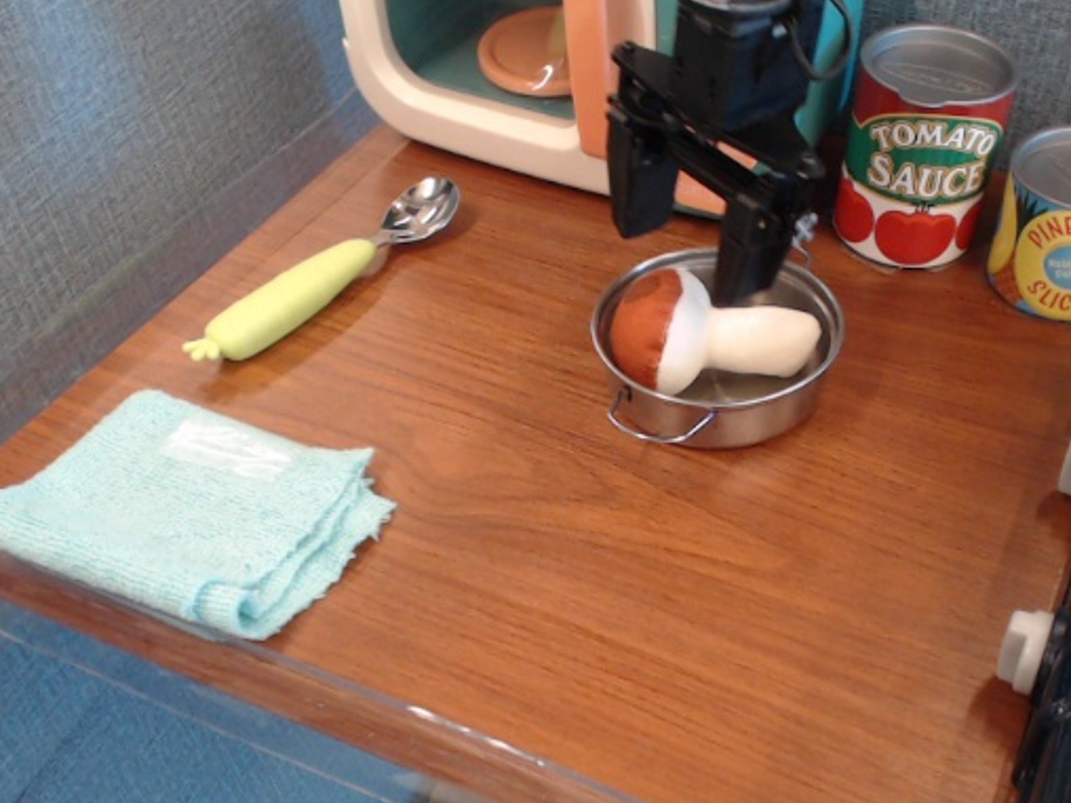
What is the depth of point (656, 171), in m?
0.498
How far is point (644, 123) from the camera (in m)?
0.478
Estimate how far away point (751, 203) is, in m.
0.443
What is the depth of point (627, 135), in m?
0.478
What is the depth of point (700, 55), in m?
0.434
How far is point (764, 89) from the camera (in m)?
0.447
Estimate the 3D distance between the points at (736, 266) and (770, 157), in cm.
4.3
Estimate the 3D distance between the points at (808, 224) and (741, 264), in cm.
2.8
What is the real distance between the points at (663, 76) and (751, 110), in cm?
4.1
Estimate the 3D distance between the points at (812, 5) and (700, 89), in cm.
4.7
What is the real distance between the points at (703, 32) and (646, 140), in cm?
5.9
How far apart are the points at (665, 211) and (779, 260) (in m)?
0.063
